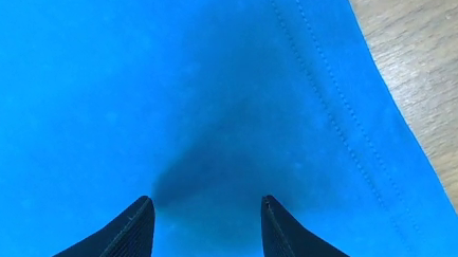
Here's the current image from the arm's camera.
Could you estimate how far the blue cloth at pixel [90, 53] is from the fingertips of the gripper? Around 6.5 cm to the blue cloth.
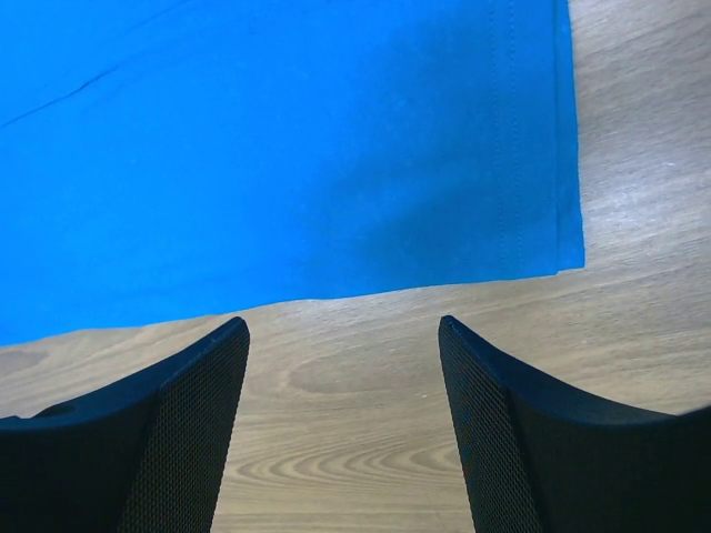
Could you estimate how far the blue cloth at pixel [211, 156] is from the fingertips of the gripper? Around 11.5 cm to the blue cloth.
